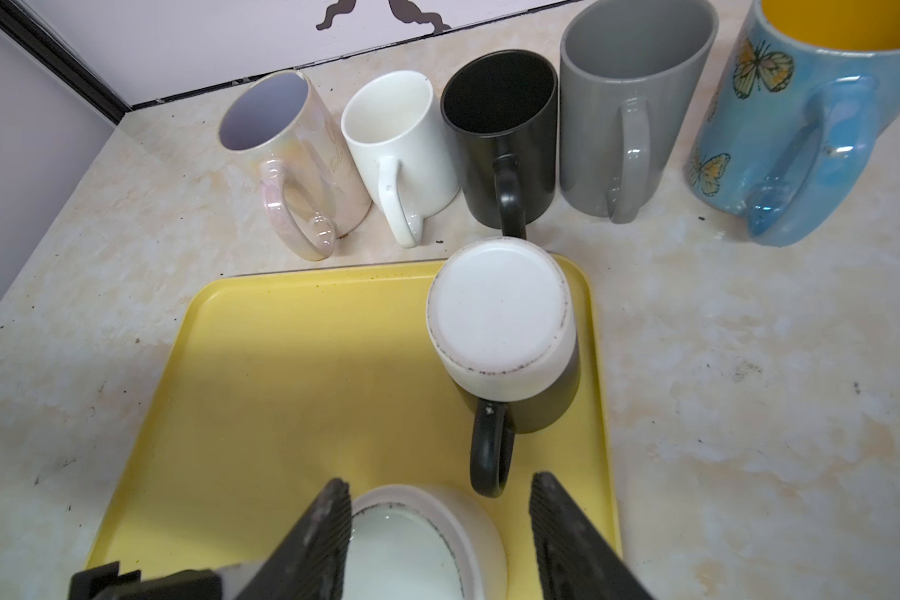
Q: Based on the image, should the gripper go right or left to line up with the dark mug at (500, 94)?
A: right
Q: What displacement of the yellow tray at (305, 391), in camera-frame left/right, up/down and forward/back, would make it coincide with the dark mug at (500, 94)? Measure in centimeters. Use signs: + is left and up and forward.
A: (-15.8, 22.1, -1.7)
